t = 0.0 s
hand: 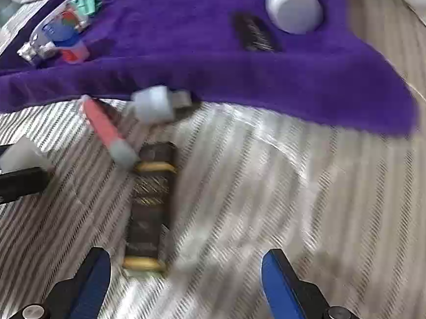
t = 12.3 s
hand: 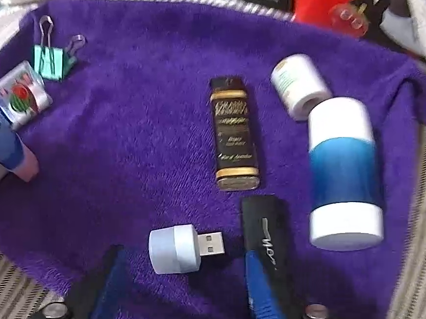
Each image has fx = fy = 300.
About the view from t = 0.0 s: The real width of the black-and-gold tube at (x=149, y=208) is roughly 0.022 meters.
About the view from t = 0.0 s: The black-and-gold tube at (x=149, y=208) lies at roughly 0.156 meters from the camera.
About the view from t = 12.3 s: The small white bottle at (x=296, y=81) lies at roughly 0.164 meters from the camera.
